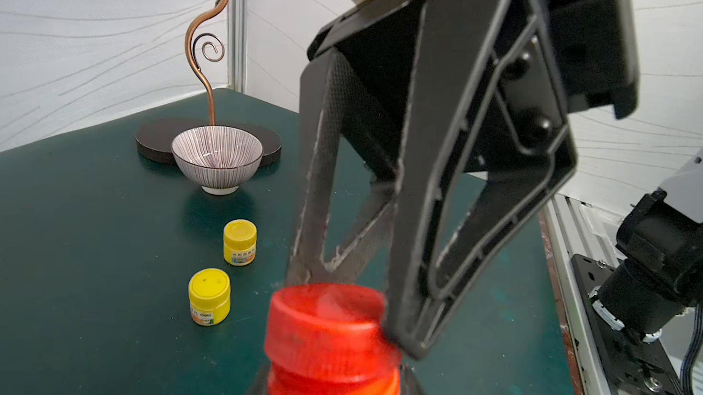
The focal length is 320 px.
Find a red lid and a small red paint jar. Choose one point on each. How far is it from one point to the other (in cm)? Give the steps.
Red lid: pixel (326, 343), depth ≈ 6.9 cm
Small red paint jar: pixel (333, 378), depth ≈ 6.8 cm
Gap in the image plane ≈ 0.7 cm
Depth gap = 6.9 - 6.8 = 0.1 cm
Total distance = √(gap in the image plane² + depth gap²) = √(0.7² + 0.1²) = 0.7 cm
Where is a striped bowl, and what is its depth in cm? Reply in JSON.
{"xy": [218, 152], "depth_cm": 45.6}
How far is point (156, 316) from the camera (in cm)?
27.9
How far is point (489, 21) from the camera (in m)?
0.068
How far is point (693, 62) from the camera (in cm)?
47.6
